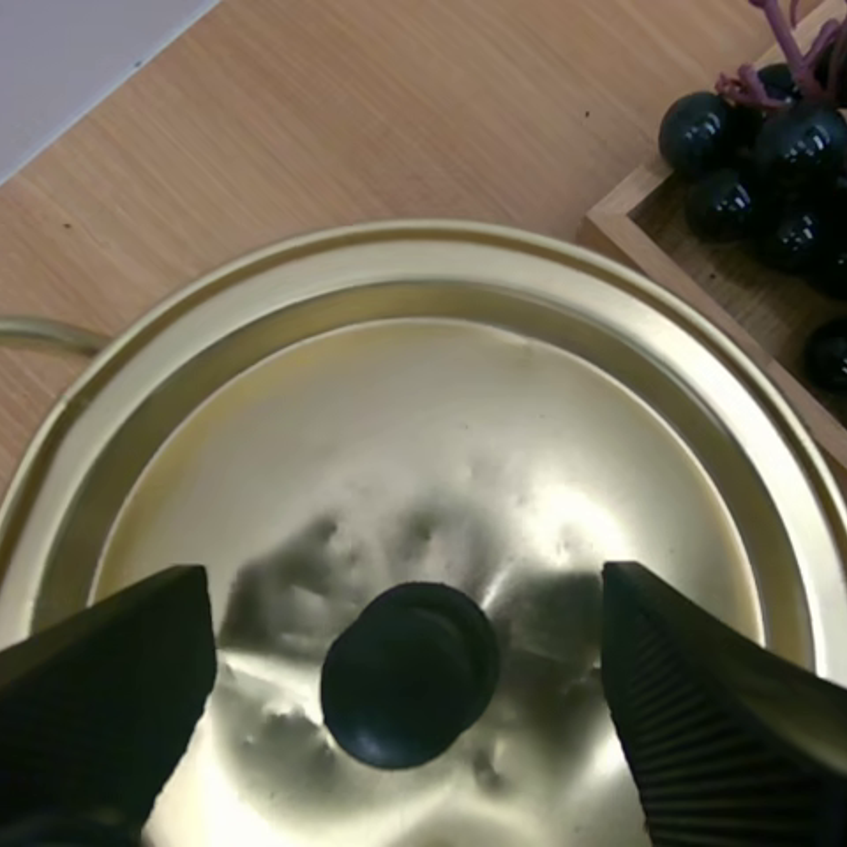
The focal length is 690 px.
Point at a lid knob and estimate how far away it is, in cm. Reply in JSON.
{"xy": [410, 674], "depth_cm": 10.3}
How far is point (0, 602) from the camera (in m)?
0.132
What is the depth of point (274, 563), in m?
0.133
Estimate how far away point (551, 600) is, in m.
0.129
